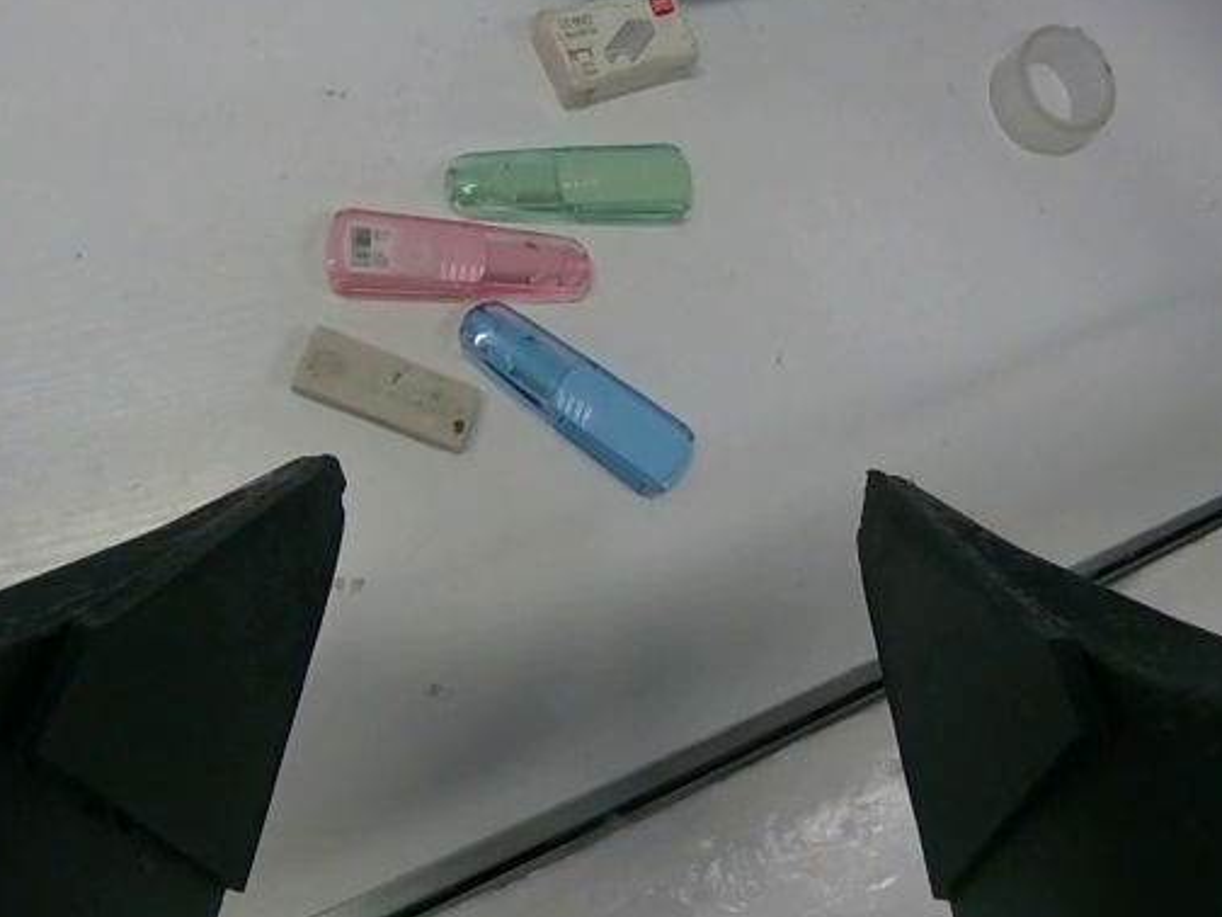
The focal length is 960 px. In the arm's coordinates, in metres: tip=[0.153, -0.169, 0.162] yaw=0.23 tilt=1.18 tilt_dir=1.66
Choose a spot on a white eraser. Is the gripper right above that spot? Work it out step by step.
White eraser: pixel (617, 47)
Where the gripper would land: (451, 565)
Error right in the picture ≈ 0.044 m
Error up in the picture ≈ 0.180 m
Picture right, in the arm's axes = (cos(yaw), sin(yaw)) = (cos(0.23), sin(0.23)) = (0.974, 0.228)
Picture up, in the arm's axes = (-sin(yaw), cos(yaw)) = (-0.228, 0.974)
Move = error right · picture right + error up · picture up = 0.044 · (0.974, 0.228) + 0.180 · (-0.228, 0.974) = (0.002, 0.185) m
Target = tip + move = (0.153, -0.169) + (0.002, 0.185) = (0.155, 0.016) m
Length of the move = √(0.002² + 0.185²) = 0.185 m
Lined up (within 0.02 m)? 0.185 ≥ 0.02, so no
